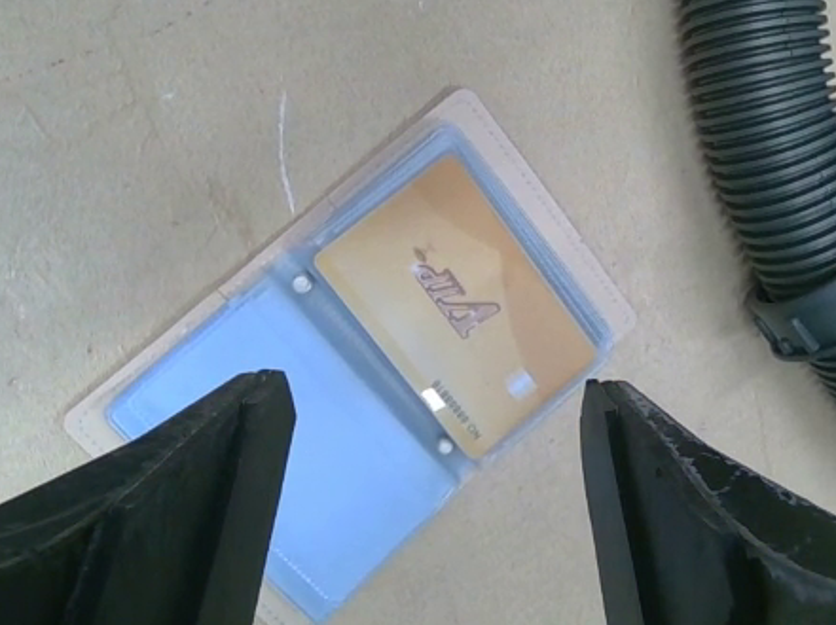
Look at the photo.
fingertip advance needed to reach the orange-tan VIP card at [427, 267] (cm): 8.8
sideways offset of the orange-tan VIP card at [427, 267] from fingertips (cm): 0.8 left
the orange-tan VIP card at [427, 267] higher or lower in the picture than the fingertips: higher
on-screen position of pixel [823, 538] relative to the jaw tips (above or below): below
